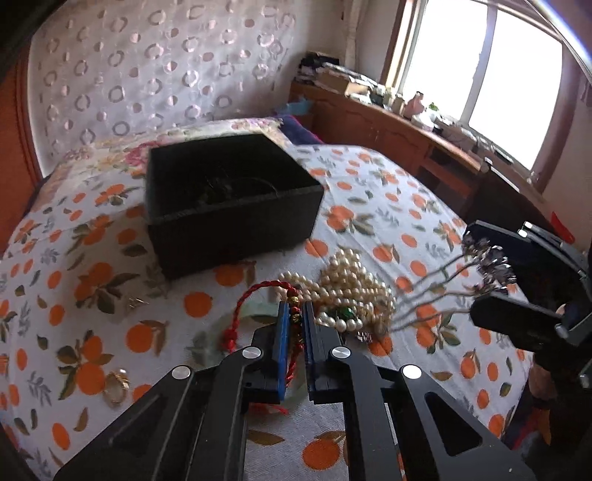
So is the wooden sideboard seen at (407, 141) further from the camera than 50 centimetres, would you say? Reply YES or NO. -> YES.
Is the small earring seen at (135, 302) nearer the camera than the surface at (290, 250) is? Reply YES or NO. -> YES.
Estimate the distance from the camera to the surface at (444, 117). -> 119.5 centimetres.
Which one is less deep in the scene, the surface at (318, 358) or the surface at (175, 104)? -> The surface at (318, 358).
